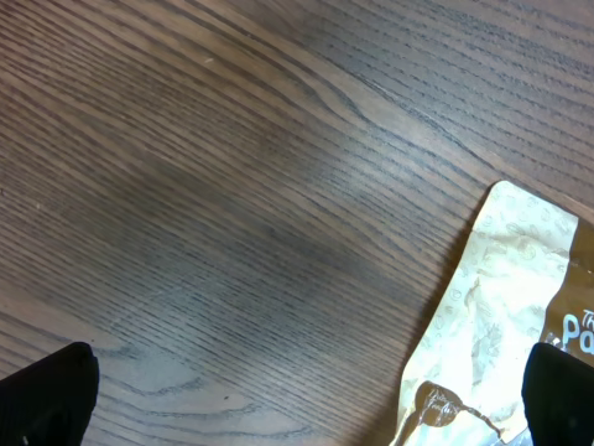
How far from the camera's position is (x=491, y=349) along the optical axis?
186 millimetres

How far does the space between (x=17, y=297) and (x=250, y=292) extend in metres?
0.11

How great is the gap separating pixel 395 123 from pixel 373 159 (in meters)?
0.02

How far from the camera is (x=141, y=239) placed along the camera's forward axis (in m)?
0.19

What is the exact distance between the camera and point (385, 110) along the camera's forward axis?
0.18 m

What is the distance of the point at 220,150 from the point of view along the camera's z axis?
182 mm

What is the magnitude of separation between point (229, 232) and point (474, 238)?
0.11 meters

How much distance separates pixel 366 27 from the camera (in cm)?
17.2

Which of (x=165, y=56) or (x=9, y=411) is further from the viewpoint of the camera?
(x=165, y=56)

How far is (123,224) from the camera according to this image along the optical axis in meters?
0.19

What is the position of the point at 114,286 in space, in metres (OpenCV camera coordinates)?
(-0.088, 0.031, 0.195)

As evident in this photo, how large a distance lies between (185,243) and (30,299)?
82 mm

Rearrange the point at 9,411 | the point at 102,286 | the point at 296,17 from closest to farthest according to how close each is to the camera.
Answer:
the point at 9,411 → the point at 296,17 → the point at 102,286

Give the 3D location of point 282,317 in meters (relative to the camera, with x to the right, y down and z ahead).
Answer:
(-0.007, 0.047, 0.198)

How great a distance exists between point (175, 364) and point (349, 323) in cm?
9.0

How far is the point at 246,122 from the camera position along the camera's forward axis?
18.0cm

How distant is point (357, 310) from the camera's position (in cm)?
19.7

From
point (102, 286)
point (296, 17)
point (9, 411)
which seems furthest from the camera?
point (102, 286)

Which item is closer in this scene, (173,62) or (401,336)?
(173,62)

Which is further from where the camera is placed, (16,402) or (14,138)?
(14,138)

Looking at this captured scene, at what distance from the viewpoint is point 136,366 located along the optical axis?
20.4 centimetres

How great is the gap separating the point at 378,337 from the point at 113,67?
17.5cm

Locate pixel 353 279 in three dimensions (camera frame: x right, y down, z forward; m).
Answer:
(0.027, 0.027, 0.194)
